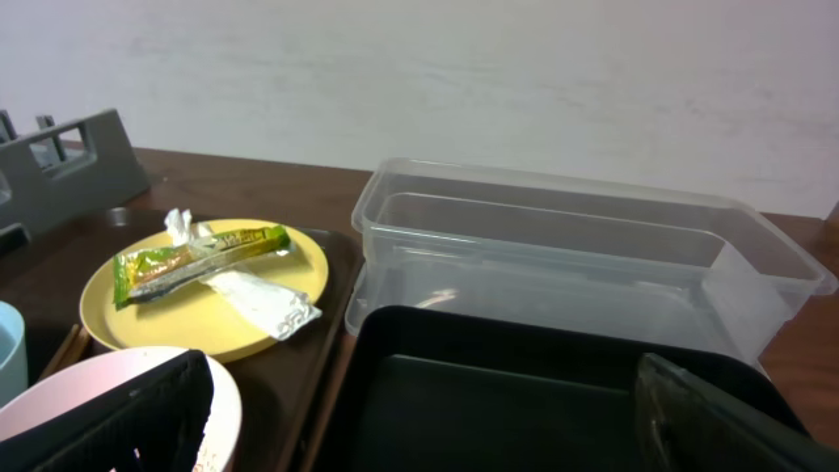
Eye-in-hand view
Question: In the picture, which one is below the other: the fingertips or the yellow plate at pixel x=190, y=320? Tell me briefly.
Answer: In the picture, the fingertips are below the yellow plate at pixel x=190, y=320.

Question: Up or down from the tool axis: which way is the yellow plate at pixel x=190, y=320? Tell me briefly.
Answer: Shift down.

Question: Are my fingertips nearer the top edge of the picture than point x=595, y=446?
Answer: Yes.

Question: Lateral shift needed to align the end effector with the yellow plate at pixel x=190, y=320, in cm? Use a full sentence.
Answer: Measured left/right from the fingertips, the yellow plate at pixel x=190, y=320 sits 17.6 cm left.

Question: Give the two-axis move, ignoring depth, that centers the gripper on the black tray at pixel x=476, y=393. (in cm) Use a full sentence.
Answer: In the wrist camera view, aligning the jaws with the black tray at pixel x=476, y=393 takes a move of 4.2 cm right and 15.5 cm down.

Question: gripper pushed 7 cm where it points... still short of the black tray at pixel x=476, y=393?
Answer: yes

